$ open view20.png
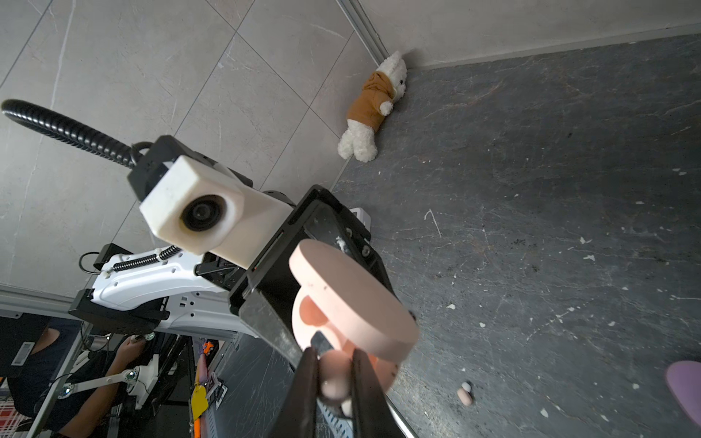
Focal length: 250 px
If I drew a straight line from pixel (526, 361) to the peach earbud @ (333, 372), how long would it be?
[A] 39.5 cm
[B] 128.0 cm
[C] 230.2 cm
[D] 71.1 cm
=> A
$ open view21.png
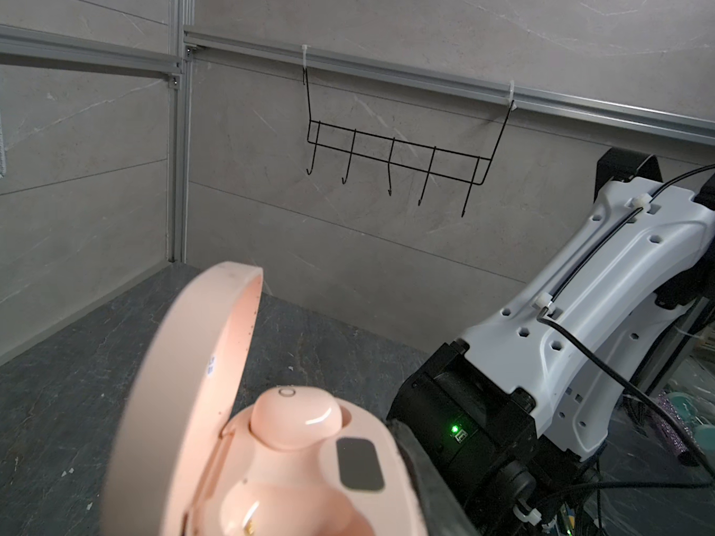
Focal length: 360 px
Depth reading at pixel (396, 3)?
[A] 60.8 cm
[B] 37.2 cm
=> A
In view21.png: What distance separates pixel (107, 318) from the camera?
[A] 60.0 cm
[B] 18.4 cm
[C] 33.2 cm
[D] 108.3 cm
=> A
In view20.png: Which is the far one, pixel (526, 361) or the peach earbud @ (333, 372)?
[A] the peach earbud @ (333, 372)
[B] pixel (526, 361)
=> B
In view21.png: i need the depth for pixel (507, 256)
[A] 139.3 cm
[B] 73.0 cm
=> B
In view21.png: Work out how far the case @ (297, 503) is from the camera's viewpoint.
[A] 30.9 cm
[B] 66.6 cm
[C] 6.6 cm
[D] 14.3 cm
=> C
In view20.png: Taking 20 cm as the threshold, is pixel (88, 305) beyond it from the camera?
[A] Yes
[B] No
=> A
